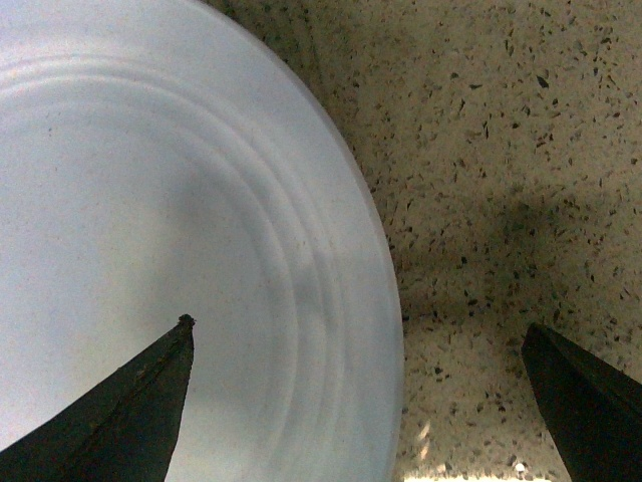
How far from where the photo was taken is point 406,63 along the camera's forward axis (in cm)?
12.9

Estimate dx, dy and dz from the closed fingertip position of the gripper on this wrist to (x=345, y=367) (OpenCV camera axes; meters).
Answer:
(-0.001, 0.010, 0.007)

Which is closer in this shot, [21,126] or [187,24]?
[187,24]

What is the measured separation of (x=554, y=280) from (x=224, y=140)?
106 mm

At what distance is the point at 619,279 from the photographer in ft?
0.377

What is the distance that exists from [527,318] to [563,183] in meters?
0.042

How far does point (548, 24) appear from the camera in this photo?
12.5 cm

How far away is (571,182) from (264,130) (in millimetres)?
92

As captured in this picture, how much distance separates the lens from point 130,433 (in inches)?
2.86

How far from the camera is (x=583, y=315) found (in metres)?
0.115

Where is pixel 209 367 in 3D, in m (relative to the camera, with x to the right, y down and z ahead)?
(-0.034, 0.037, 0.122)

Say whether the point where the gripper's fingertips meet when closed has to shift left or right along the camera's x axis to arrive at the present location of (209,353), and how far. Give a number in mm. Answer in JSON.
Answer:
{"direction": "left", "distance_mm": 42}

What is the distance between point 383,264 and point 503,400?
59 millimetres

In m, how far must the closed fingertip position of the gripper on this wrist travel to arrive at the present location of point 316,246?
0.027

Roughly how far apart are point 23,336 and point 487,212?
152mm

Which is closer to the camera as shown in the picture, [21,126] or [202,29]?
[202,29]

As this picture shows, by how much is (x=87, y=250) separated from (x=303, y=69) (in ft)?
0.299

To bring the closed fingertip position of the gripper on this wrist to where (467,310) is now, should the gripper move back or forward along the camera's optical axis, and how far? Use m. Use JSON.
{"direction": "forward", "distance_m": 0.019}

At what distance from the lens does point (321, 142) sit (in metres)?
0.105

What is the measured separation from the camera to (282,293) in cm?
11.9

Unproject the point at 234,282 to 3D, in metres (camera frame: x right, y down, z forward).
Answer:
(-0.027, 0.011, 0.122)

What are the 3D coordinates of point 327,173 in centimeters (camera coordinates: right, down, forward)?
(0.2, -1.9, 10.6)

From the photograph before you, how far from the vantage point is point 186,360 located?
95 millimetres

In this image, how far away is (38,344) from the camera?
0.418ft
